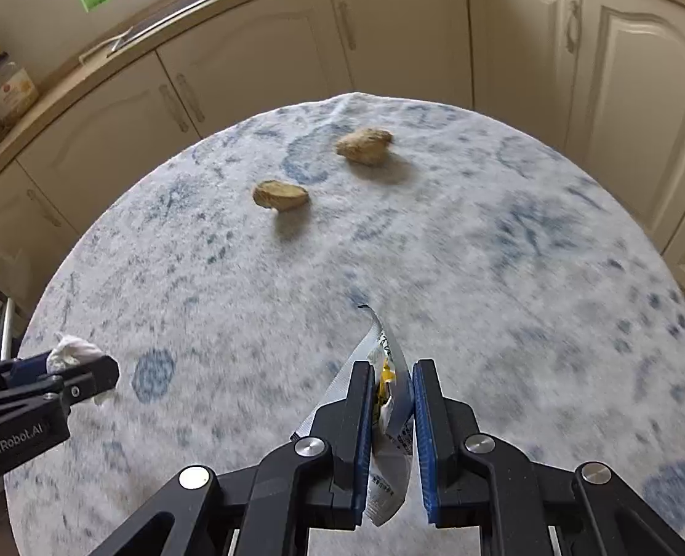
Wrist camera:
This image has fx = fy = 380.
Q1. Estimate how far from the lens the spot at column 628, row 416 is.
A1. 0.14 meters

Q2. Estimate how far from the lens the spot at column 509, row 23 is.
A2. 0.79 meters

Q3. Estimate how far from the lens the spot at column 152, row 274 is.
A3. 0.28 meters

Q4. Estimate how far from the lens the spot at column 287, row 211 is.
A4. 0.27 meters

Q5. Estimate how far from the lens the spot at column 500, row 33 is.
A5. 0.85 meters

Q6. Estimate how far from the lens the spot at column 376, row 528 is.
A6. 0.14 meters

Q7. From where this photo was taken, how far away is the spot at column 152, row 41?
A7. 0.63 meters

